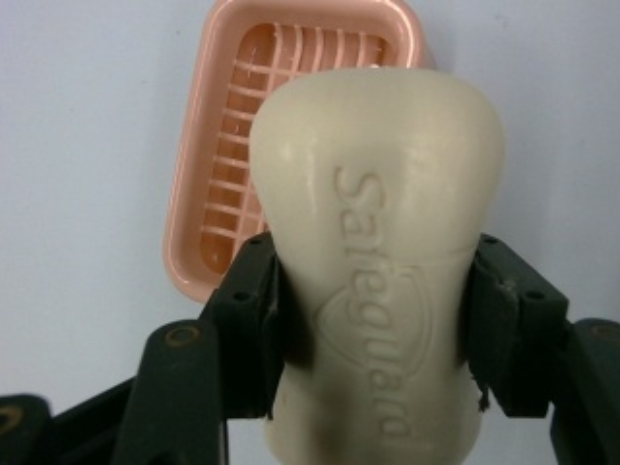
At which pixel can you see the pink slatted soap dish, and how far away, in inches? (217, 163), 6.9 in
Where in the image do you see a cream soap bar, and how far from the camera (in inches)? (374, 221), 3.1 in
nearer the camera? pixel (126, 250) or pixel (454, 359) Pixel (454, 359) is the nearer one.
